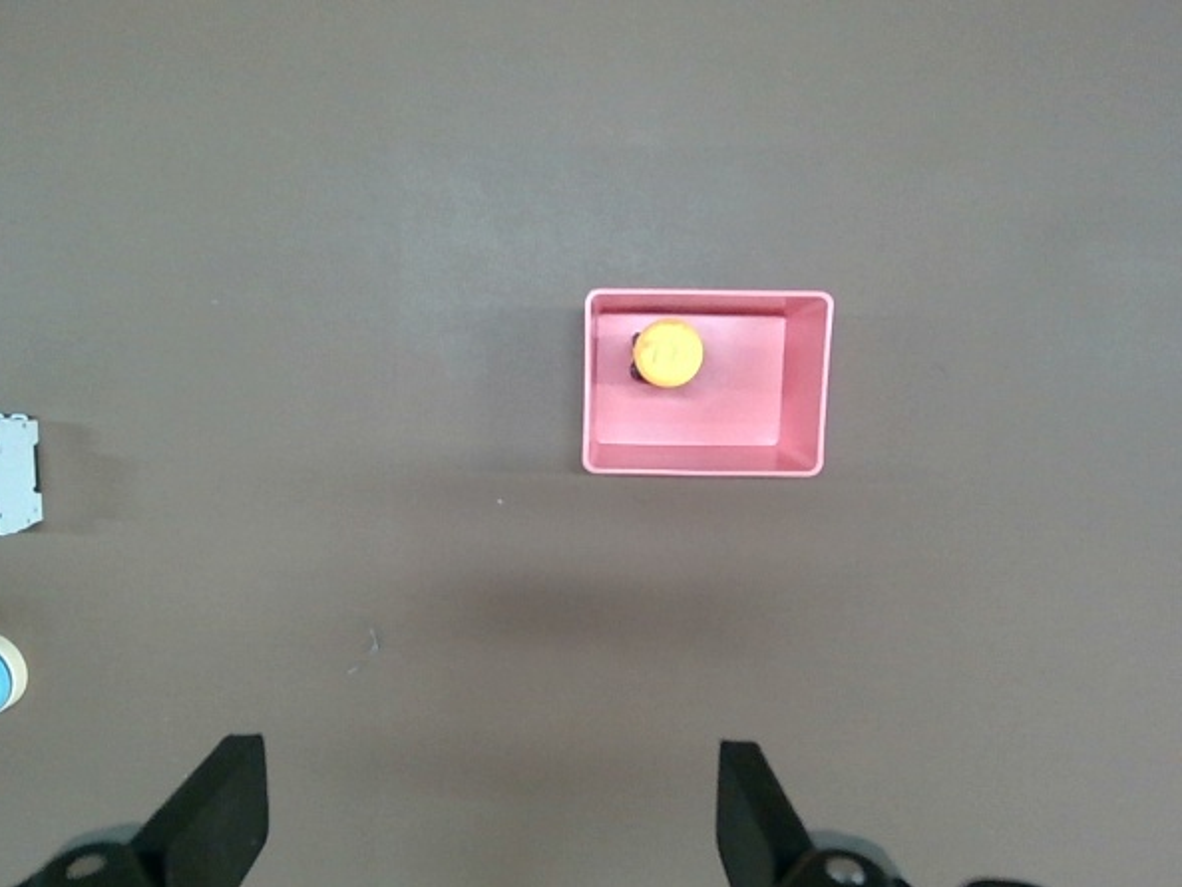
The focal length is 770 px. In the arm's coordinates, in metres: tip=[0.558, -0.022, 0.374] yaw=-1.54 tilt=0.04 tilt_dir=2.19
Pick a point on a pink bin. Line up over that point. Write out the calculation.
Pink bin: pixel (707, 458)
Spot straight below the gripper: (549, 490)
Error right in the picture ≈ 0.104 m
Error up in the picture ≈ 0.026 m
Picture right, in the arm's axes = (cos(yaw), sin(yaw)) = (cos(-1.54), sin(-1.54)) = (0.031, -1.000)
Picture up, in the arm's axes = (-sin(yaw), cos(yaw)) = (1.000, 0.031)
Move = error right * picture right + error up * picture up = 0.104 * (0.031, -1.000) + 0.026 * (1.000, 0.031) = (0.029, -0.103) m
Goal = tip + move = (0.558, -0.022) + (0.029, -0.103) = (0.587, -0.125) m
Length of the move = sqrt(0.029^2 + (-0.103)^2) = 0.107 m
Lined up before the move (within 0.02 m)? 0.107 >= 0.02, so no
